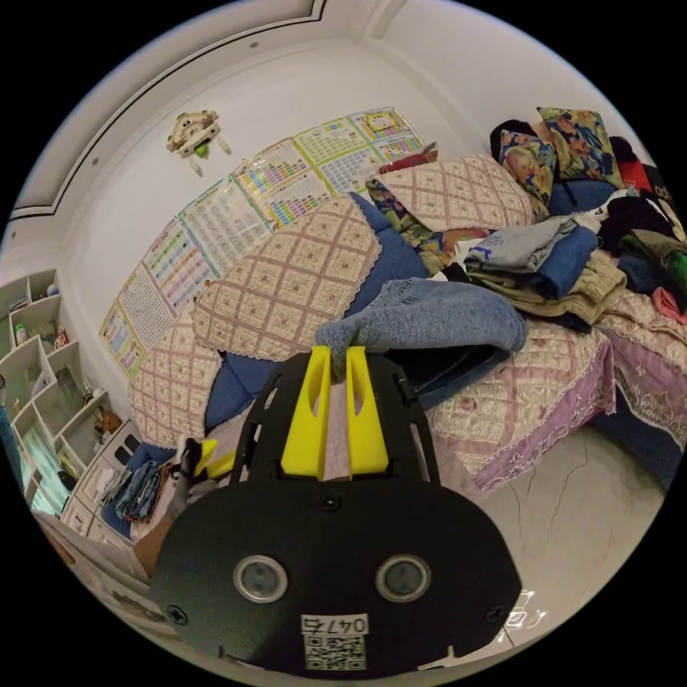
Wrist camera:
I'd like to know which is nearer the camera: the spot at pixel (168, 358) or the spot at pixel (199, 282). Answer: the spot at pixel (168, 358)
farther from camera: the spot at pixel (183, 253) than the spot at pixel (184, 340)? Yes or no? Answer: yes
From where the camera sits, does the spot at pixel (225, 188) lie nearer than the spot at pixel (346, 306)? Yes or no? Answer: no
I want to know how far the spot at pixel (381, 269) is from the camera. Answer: 107.8 centimeters
